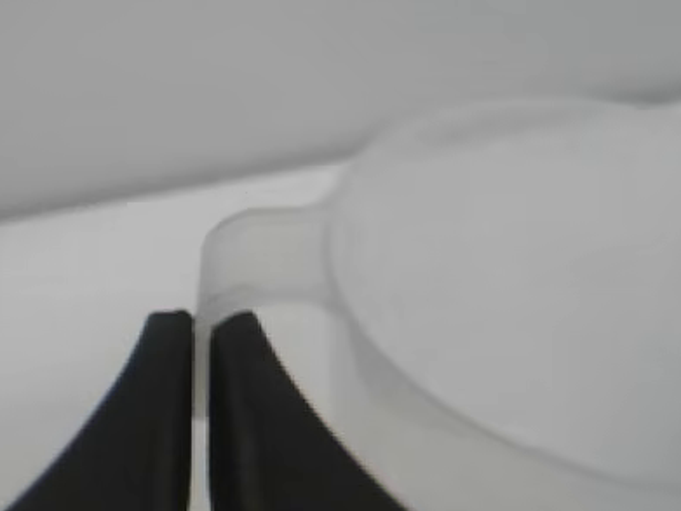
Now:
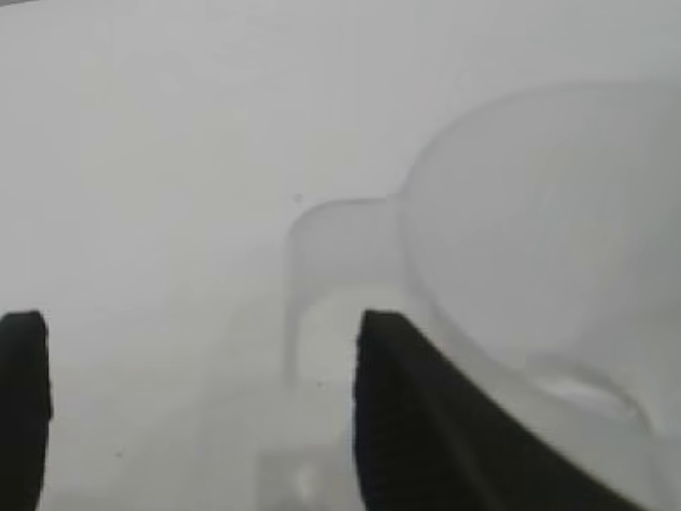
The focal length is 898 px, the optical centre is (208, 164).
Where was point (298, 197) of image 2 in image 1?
hidden
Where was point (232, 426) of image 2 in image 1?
out of view
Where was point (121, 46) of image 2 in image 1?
[168, 284]
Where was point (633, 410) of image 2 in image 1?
out of view
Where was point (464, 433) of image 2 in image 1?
on the gripper
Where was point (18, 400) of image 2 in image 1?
on the gripper
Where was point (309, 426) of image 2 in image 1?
out of view
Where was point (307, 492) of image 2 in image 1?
out of view
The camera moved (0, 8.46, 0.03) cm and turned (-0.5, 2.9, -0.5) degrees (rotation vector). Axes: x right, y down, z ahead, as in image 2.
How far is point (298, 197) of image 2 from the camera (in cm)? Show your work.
Same point in image 1: hidden, so can't triangulate
Estimated depth ≈ 25.5 cm
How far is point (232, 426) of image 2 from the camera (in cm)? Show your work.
Same point in image 1: out of view, so can't triangulate
Estimated depth ≈ 20.2 cm
